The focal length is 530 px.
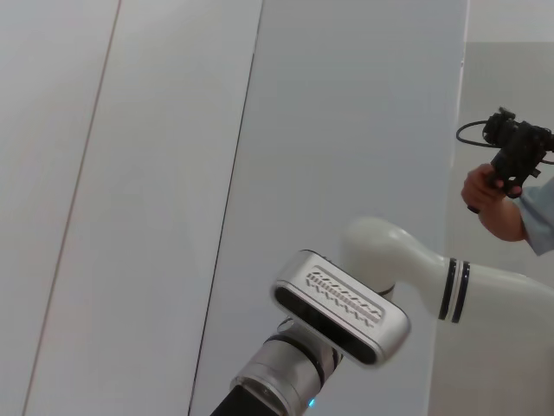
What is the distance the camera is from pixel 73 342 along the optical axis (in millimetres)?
624

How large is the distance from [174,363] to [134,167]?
34.2 centimetres

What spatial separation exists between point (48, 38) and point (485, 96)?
173.4 centimetres

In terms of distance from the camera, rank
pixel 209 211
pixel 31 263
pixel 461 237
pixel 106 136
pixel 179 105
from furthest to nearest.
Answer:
pixel 461 237
pixel 209 211
pixel 179 105
pixel 106 136
pixel 31 263

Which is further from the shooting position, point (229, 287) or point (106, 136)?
point (229, 287)

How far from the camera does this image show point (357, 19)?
1.012 m

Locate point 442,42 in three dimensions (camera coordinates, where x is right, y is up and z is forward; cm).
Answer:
(31.3, 30.8, 97.2)

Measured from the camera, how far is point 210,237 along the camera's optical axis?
0.941m

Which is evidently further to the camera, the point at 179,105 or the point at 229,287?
the point at 229,287

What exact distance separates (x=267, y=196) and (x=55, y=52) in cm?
49.7

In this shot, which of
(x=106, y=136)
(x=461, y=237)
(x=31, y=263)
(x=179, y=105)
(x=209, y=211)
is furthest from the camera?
(x=461, y=237)

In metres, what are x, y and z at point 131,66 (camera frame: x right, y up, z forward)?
(-0.177, 0.183, 0.673)

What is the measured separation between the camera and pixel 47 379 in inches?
23.17

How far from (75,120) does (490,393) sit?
1.593m

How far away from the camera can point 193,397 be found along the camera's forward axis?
3.031 ft

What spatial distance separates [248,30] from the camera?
0.996 meters

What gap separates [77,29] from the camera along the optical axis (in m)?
0.577

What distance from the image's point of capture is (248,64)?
1011 millimetres

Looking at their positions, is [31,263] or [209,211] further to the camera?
[209,211]

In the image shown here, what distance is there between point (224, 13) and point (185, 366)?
1.968 ft

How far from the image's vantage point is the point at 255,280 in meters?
0.948

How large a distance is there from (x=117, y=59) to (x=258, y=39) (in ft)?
1.504

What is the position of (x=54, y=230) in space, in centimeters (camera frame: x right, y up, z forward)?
(-23.5, -2.1, 57.7)
